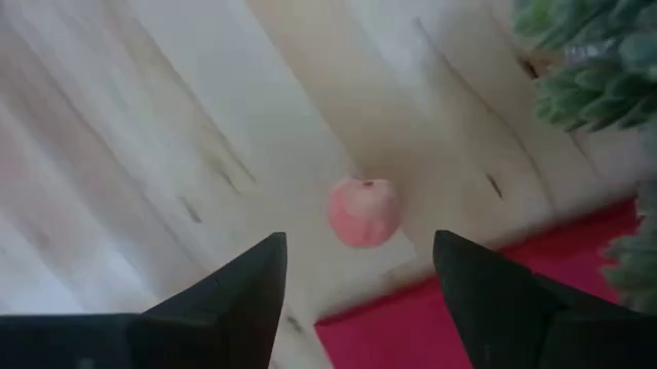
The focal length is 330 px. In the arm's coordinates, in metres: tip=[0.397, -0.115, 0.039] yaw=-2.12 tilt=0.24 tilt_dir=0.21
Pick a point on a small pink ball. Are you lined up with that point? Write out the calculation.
Small pink ball: pixel (363, 204)
Going straight down, the gripper lands at: (365, 224)
Gap right in the image ≈ -0.001 m
Gap up in the image ≈ 0.008 m
Image right, in the arm's axes = (cos(yaw), sin(yaw)) = (cos(-2.12), sin(-2.12)) = (-0.522, -0.853)
Image up, in the arm's axes = (-sin(yaw), cos(yaw)) = (0.853, -0.522)
Move = gap right * image right + gap up * image up = -0.001 * (-0.522, -0.853) + 0.008 * (0.853, -0.522) = (0.007, -0.003) m
Target = tip + move = (0.397, -0.115) + (0.007, -0.003) = (0.404, -0.118) m
Length of the move = sqrt(0.007^2 + (-0.003)^2) = 0.008 m
Lined up (within 0.02 m)? 0.008 < 0.02, so yes
